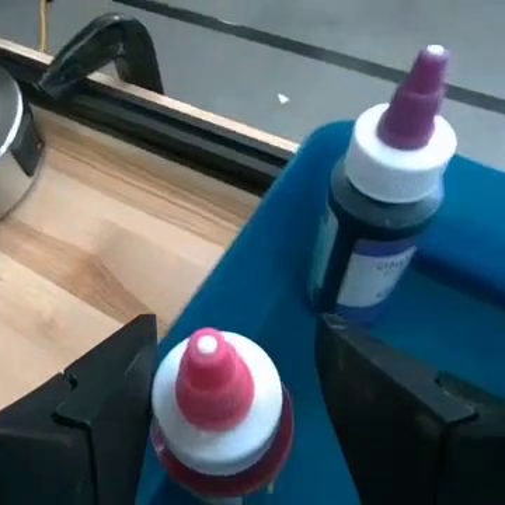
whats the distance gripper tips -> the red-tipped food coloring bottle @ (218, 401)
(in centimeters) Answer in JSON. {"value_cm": 2.8}
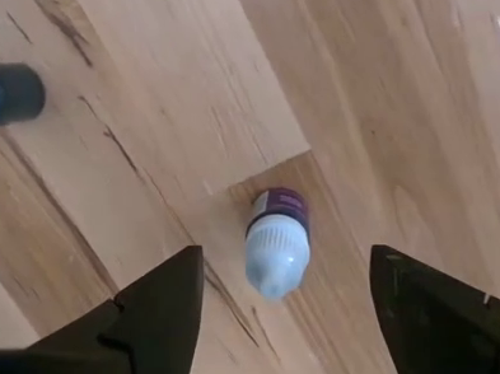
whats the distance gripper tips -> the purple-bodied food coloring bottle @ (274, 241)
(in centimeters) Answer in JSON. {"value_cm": 0.8}
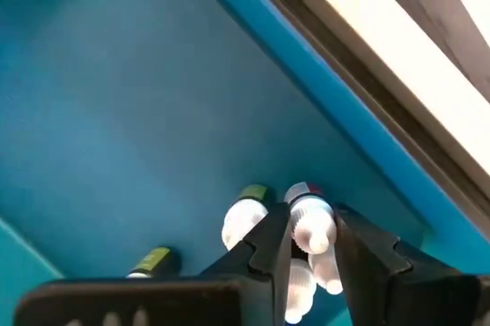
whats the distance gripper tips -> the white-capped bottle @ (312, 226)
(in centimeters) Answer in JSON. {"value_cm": 1.5}
